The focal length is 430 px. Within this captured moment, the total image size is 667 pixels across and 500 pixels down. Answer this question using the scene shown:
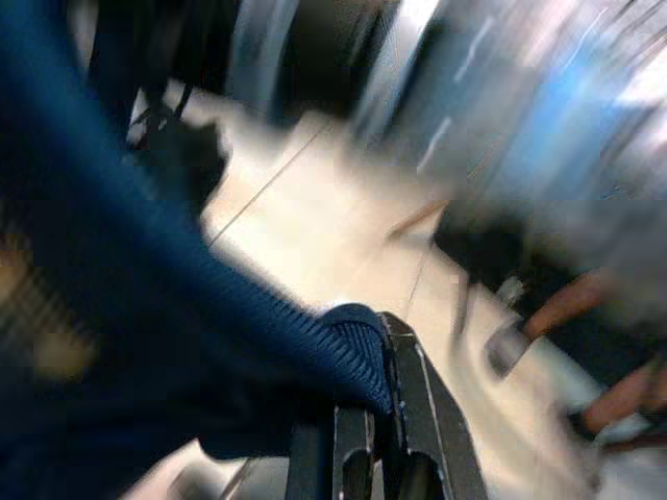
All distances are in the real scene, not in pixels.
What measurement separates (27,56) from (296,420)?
0.251 ft

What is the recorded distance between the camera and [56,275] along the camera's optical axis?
88 millimetres

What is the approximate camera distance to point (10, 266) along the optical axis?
0.089 metres

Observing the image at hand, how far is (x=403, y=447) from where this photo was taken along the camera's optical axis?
0.065 m

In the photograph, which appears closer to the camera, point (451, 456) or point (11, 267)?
point (451, 456)

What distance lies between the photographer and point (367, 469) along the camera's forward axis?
0.066 m

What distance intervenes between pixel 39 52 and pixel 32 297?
2.03 inches

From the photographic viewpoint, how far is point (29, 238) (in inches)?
3.30

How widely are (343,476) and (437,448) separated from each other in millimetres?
15

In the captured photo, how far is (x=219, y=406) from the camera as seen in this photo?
8.5cm

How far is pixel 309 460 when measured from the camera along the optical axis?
2.57 inches

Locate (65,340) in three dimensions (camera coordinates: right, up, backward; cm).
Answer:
(-6.5, -2.1, -10.1)

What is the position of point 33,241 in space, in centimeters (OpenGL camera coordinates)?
(-6.1, 0.2, -8.4)

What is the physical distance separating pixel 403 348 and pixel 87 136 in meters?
0.069

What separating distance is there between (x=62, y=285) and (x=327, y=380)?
2.44 inches

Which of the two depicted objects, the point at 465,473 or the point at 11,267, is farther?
the point at 11,267

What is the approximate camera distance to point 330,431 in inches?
2.70

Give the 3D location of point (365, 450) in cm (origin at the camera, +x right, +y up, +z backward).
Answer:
(0.4, -3.1, -6.5)

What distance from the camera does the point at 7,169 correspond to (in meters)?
0.076
